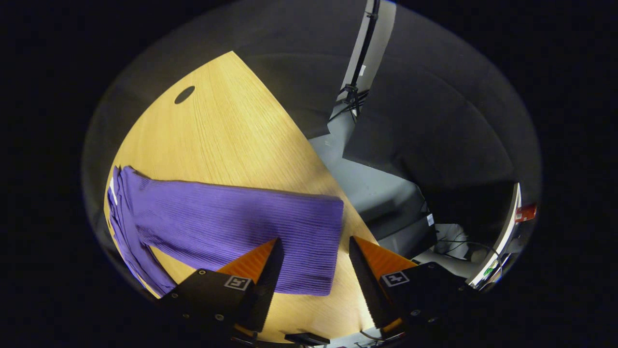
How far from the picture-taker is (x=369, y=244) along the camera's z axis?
0.385 ft

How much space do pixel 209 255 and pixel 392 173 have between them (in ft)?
3.372

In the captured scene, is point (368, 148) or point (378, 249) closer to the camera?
point (378, 249)

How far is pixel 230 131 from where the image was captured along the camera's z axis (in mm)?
169

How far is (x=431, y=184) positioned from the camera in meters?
0.685

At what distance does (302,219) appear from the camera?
0.140 metres

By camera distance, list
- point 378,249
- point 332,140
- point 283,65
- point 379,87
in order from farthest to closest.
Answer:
point 332,140
point 379,87
point 283,65
point 378,249

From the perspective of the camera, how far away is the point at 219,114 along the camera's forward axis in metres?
0.176

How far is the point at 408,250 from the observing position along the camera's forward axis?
41.0 cm

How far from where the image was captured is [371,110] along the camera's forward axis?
550 millimetres

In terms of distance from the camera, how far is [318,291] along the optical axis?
11.6 cm

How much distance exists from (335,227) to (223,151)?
15.8cm

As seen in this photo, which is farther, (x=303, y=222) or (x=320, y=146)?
(x=320, y=146)

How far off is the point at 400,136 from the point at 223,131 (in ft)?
2.215

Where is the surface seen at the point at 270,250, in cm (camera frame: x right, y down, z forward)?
(-3.3, 6.7, 11.5)

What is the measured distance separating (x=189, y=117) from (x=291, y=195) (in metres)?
0.226

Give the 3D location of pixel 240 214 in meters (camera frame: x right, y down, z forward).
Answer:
(-0.069, 0.041, 0.141)

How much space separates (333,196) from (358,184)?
92.7cm

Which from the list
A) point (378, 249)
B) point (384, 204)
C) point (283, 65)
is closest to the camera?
point (378, 249)

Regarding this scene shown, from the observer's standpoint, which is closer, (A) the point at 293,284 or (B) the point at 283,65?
(A) the point at 293,284

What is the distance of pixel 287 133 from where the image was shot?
0.543ft

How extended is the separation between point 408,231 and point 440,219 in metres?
0.508

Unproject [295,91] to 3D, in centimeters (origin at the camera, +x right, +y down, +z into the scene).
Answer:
(-5.9, -38.9, 52.3)
